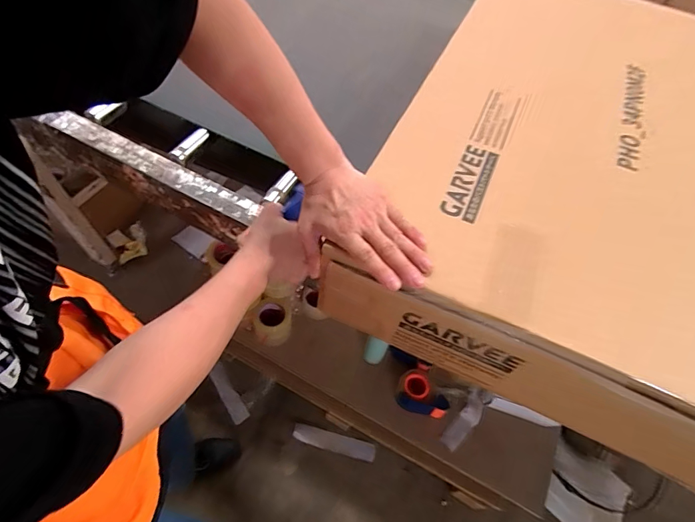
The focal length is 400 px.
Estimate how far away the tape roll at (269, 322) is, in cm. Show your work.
Edges: (271, 299), (271, 346)
Physical span: about 14.2 cm
Span in the image = 346 - 299 = 47 px
Depth = focal length * physical span / span in the image = 400 * 14.2 / 47 = 120.9 cm
